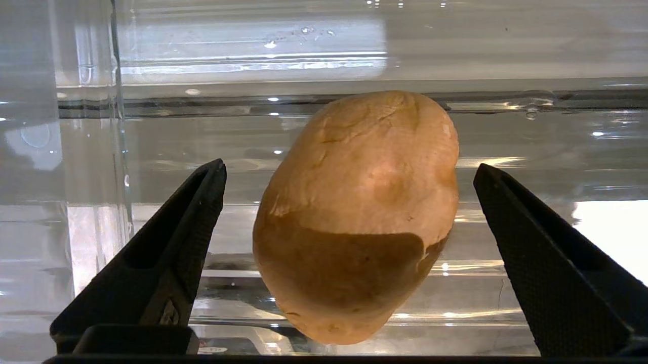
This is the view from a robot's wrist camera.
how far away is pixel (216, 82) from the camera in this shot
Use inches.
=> 7.3 in.
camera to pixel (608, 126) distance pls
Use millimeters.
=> 198 mm.
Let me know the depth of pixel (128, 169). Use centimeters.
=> 20.6 cm.
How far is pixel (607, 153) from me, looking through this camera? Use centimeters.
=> 20.1 cm.
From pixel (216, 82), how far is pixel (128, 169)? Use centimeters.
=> 8.2 cm.
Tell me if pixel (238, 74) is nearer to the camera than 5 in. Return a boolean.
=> False
